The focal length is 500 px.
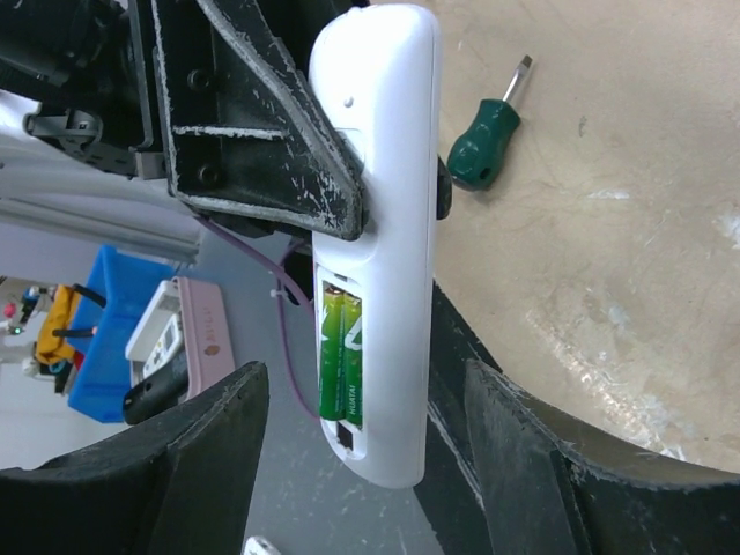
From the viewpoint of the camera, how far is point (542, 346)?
29.5 centimetres

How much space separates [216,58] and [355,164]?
70 millimetres

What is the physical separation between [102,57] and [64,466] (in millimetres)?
216

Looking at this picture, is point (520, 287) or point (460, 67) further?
point (460, 67)

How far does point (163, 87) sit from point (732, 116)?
25.5cm

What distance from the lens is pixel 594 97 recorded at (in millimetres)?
300

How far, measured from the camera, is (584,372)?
0.272 metres

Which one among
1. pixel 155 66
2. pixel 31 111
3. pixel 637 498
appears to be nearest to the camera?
pixel 637 498

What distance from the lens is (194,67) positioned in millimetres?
159

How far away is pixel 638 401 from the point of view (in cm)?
24.8

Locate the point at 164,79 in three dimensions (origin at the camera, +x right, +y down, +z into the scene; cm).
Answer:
(-6.4, -6.2, 15.6)

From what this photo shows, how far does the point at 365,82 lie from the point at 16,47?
17.3cm

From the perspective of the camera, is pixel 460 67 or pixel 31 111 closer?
pixel 31 111

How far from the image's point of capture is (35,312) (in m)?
1.350

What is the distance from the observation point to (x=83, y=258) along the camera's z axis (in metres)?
0.820

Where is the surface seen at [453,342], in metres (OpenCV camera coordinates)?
(0.059, 0.046, 0.352)

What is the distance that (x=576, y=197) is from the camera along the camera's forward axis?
0.297 meters

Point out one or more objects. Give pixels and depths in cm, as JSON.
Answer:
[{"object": "remote control", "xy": [391, 175], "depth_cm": 12.5}, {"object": "green-handled screwdriver", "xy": [481, 145], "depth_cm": 32.8}]
